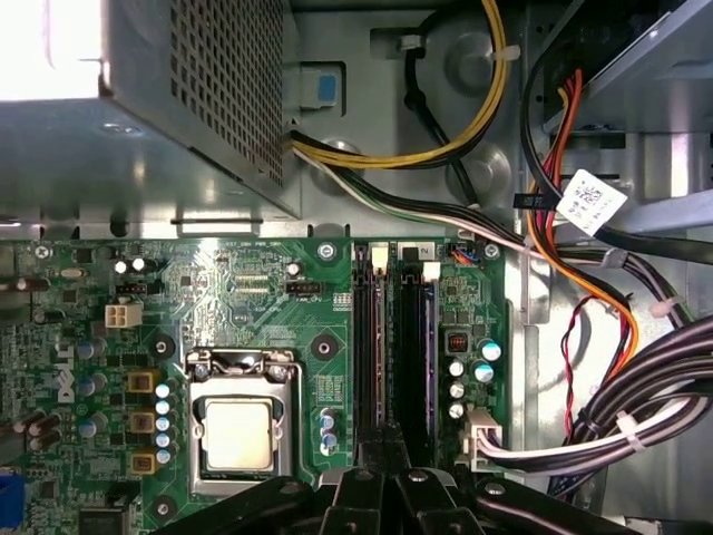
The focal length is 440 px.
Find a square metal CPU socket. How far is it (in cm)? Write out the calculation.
Position in the image: (236, 443)
Edges: (237, 399), (237, 470)
Apparent size = 470 - 399 = 71 px
Physical size ≈ 3.2 cm
Depth = focal length * physical size / apparent size = 440 * 3.2 / 71 = 19.8 cm
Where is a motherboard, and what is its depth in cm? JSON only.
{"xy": [179, 372], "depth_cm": 20.0}
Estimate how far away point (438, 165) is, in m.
0.176
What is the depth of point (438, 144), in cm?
20.4
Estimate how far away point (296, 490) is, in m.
0.106
